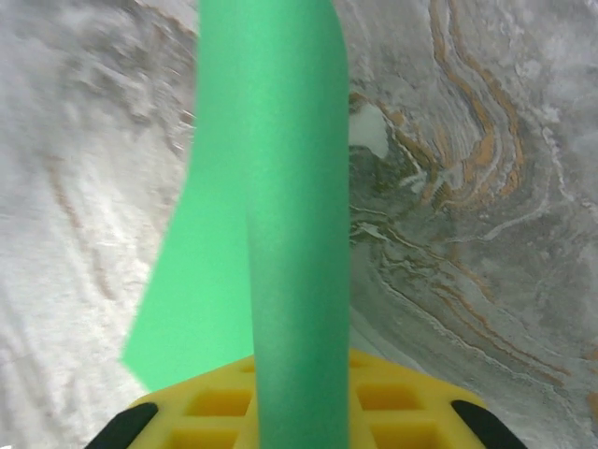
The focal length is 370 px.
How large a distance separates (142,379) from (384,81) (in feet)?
0.60

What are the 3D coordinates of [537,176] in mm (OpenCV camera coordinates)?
(71, -15, 108)

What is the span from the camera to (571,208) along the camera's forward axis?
0.10 m

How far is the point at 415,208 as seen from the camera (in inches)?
4.94

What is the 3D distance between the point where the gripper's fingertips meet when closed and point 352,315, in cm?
4.5

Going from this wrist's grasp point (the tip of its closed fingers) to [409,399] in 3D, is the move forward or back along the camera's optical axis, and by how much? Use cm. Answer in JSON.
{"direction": "back", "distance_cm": 2.4}

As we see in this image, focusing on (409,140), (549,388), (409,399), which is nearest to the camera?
(409,399)

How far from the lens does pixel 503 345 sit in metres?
0.11

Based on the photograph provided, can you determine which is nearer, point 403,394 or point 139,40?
point 403,394

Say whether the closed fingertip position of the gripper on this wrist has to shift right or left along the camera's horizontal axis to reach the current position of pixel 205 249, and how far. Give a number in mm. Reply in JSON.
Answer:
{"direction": "left", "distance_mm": 45}

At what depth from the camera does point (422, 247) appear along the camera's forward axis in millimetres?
123

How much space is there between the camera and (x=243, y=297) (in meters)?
0.16

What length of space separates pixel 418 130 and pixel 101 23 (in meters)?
0.21

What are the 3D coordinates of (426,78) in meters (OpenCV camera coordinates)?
(0.044, -0.051, 0.126)

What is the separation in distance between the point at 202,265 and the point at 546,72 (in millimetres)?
149

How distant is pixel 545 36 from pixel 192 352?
18.2cm

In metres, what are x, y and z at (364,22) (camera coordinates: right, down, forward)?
(0.025, -0.077, 0.139)

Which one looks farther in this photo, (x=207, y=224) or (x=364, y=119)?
(x=207, y=224)

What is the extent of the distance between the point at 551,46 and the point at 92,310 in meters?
0.25

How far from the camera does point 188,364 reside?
0.17m

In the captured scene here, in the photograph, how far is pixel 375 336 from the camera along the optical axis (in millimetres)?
130

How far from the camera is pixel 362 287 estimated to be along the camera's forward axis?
13.3 centimetres

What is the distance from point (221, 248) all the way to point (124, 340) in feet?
0.28

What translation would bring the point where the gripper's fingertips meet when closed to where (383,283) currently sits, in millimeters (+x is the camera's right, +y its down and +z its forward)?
(28, -15, 36)

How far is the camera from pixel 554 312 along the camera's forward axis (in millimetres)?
104

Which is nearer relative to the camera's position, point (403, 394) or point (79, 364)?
point (403, 394)

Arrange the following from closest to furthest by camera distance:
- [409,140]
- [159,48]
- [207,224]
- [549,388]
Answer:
[549,388] → [409,140] → [207,224] → [159,48]
